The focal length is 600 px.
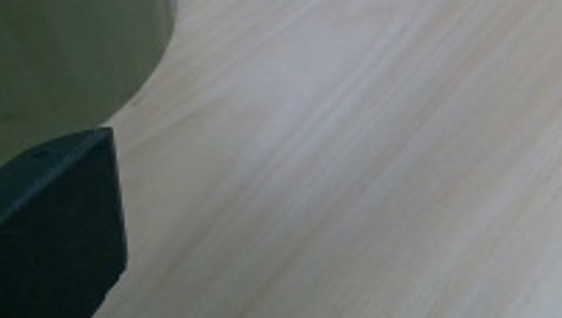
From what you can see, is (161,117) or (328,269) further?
(161,117)

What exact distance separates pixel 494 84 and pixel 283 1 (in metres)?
0.100

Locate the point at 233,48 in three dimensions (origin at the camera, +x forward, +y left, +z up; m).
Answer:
(0.256, 0.019, 0.047)

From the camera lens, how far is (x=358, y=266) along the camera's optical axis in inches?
8.07

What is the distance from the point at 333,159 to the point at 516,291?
0.261 ft

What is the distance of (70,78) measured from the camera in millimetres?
209

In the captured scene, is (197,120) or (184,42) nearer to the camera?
(197,120)

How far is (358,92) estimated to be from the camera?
0.241m

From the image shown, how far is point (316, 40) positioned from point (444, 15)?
60 mm

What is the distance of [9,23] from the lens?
17.6 cm

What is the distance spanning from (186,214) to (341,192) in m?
0.055

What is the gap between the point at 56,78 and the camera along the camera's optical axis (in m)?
0.204

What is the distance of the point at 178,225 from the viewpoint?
0.708 feet

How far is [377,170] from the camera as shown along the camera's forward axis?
22.3 centimetres

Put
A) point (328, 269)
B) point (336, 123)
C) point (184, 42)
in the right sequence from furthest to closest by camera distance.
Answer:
point (184, 42) → point (336, 123) → point (328, 269)

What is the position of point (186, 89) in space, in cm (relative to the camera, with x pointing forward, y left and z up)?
(24.5, 3.7, 2.8)

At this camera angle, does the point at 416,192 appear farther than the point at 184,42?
No

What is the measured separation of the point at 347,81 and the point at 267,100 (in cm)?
3.4

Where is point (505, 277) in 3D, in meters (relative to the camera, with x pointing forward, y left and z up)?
(0.200, -0.076, -0.041)

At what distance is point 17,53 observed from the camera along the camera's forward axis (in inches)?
7.32

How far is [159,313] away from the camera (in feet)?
0.660

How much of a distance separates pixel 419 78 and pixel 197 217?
0.105 meters

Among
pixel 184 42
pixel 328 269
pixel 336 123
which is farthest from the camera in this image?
pixel 184 42
